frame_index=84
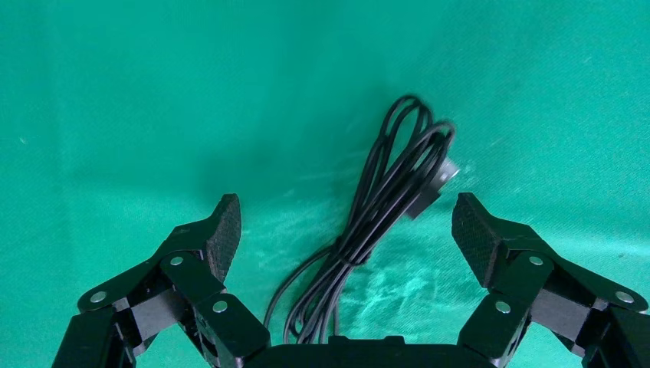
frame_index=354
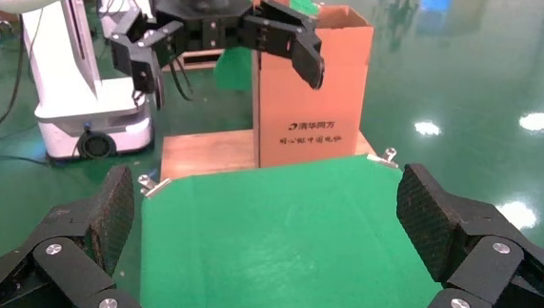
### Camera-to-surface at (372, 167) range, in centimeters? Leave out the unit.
98

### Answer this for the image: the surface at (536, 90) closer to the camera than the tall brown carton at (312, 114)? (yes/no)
no

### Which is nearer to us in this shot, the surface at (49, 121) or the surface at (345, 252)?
surface at (345, 252)

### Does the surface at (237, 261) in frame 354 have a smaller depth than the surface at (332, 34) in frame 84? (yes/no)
no

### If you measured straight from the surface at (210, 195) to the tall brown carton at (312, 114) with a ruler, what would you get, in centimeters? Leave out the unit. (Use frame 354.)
80

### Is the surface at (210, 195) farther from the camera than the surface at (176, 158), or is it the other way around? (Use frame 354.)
surface at (176, 158)

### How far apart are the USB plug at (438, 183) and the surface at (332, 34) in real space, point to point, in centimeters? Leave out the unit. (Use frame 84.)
8

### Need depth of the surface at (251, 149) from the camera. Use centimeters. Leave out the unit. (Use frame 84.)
16

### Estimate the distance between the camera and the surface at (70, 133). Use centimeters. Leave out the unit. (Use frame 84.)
15

